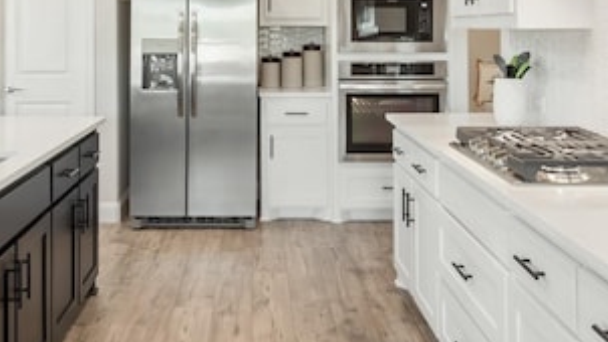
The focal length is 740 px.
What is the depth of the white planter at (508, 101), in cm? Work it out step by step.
Edge pixels: (510, 78), (510, 126)
Physical span ≈ 21.8 cm
Span in the image = 126 - 78 = 48 px
Depth = focal length · physical span / span in the image = 740 · 21.8 / 48 = 336.1 cm
